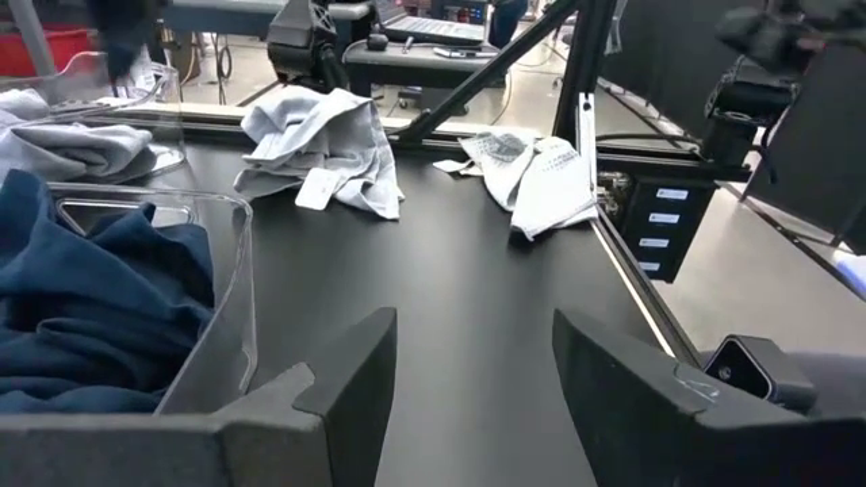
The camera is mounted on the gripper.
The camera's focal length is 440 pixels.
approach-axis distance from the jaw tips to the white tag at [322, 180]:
384 millimetres
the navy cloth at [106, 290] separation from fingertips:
177 millimetres
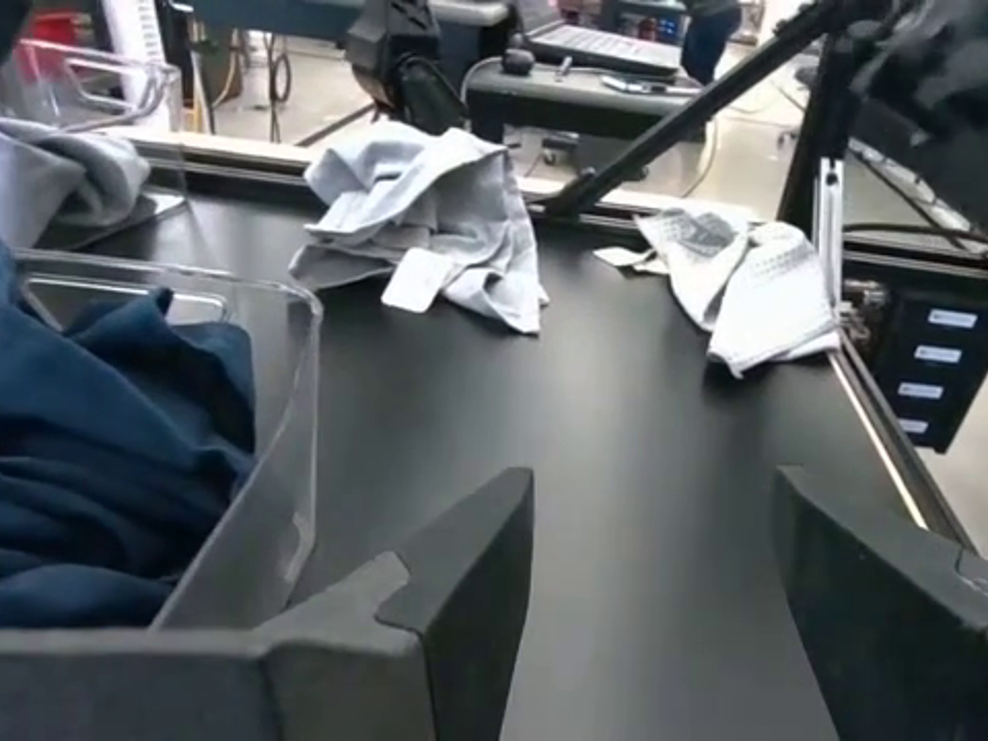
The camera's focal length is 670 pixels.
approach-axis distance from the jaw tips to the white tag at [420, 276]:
378 millimetres
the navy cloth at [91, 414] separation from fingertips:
174 millimetres
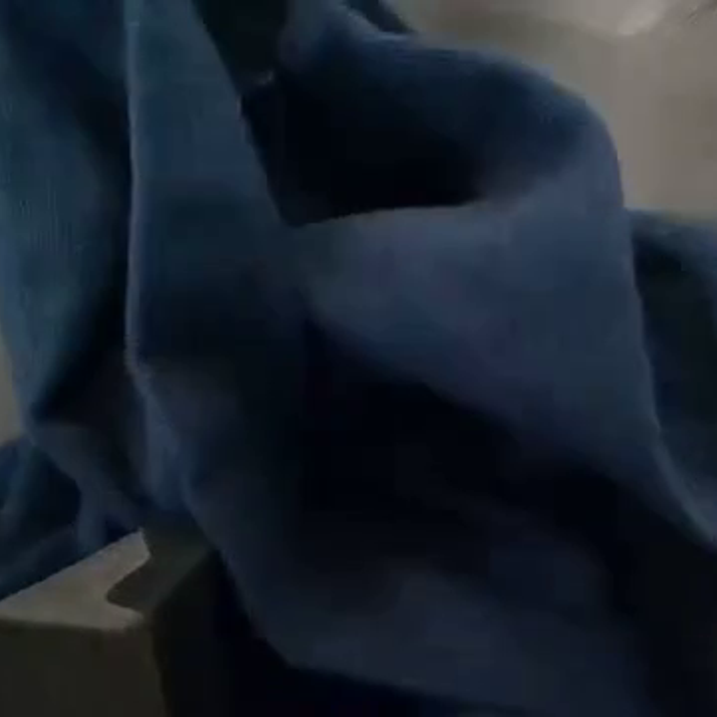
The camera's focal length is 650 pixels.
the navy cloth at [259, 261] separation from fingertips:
48 millimetres
